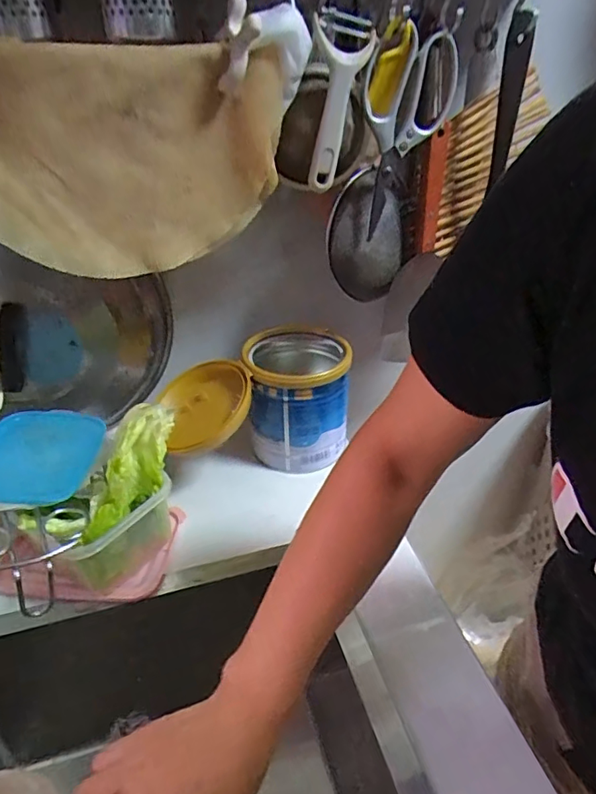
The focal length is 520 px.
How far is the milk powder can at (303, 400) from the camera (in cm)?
67.3
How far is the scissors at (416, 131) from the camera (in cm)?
52.4
